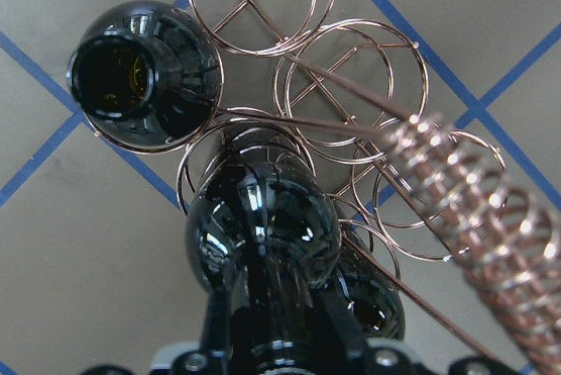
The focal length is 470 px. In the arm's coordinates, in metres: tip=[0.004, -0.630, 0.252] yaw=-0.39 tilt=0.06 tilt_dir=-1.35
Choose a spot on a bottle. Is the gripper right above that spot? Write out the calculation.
Bottle: pixel (144, 70)
Where the gripper would land: (244, 169)
Error right in the image ≈ -0.048 m
Error up in the image ≈ 0.084 m
Image right, in the arm's axes = (cos(yaw), sin(yaw)) = (cos(-0.39), sin(-0.39)) = (0.925, -0.380)
Image up, in the arm's axes = (-sin(yaw), cos(yaw)) = (0.380, 0.925)
Move = error right · image right + error up · image up = -0.048 · (0.925, -0.380) + 0.084 · (0.380, 0.925) = (-0.012, 0.096) m
Target = tip + move = (0.004, -0.630) + (-0.012, 0.096) = (-0.008, -0.534) m
Distance to move = √((-0.012)² + 0.096²) = 0.097 m
Lined up (within 0.02 m)? 0.097 ≥ 0.02, so no
